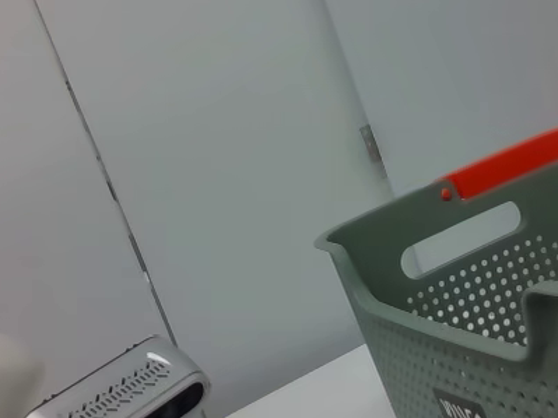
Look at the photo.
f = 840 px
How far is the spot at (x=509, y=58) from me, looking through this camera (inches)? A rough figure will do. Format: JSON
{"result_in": 29}
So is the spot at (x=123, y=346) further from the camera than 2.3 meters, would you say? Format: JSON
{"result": false}
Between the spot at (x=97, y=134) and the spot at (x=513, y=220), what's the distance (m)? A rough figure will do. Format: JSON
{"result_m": 0.45}
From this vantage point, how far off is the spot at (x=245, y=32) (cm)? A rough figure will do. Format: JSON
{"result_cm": 95}
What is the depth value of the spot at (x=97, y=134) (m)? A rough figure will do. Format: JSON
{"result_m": 0.92}
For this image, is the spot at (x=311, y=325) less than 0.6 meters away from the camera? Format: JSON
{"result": false}
